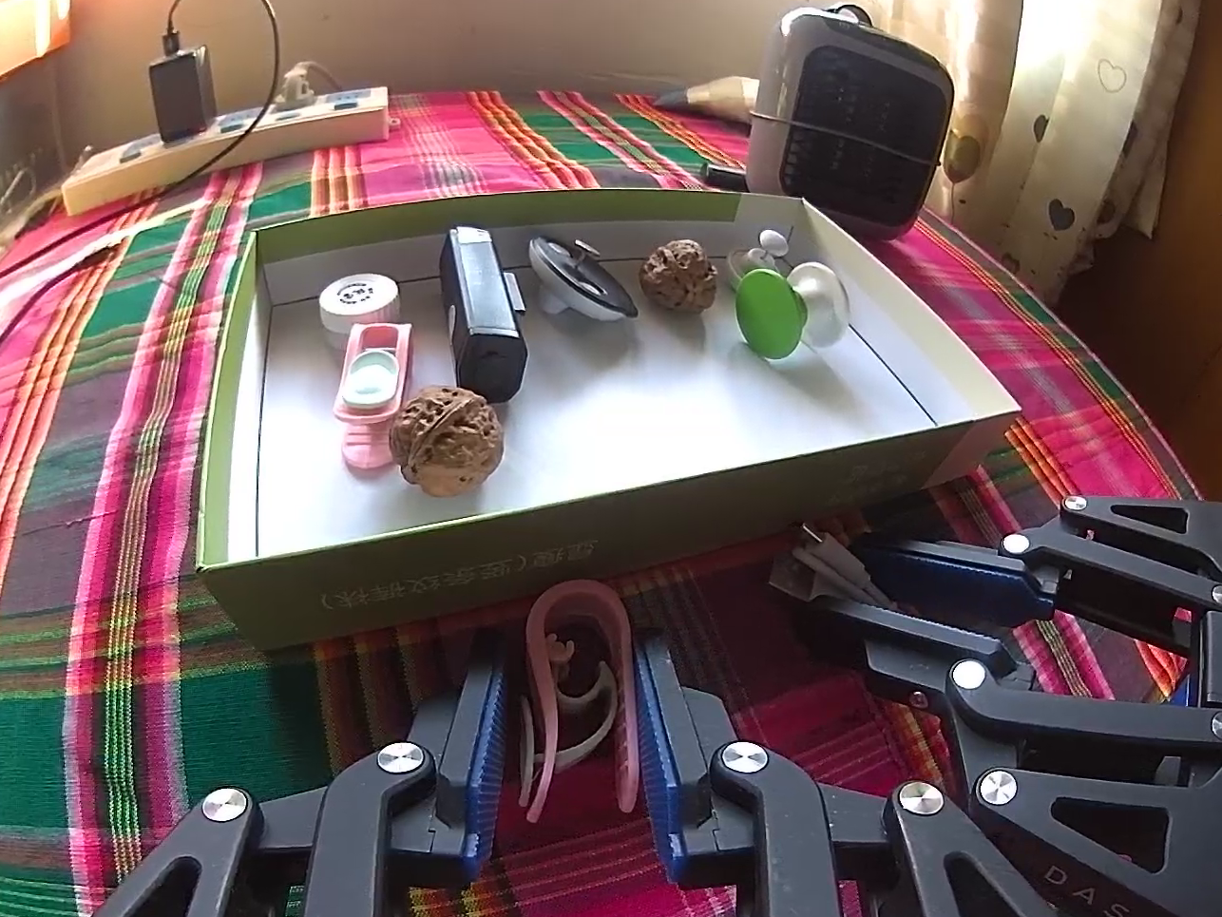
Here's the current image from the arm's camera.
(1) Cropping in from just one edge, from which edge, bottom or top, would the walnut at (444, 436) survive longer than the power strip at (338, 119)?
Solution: top
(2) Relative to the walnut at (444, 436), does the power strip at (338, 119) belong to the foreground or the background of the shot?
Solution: the background
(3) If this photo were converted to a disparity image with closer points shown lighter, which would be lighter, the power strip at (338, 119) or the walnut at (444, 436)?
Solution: the walnut
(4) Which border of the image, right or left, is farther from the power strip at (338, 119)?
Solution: right
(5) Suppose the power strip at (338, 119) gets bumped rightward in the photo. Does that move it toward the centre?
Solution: yes
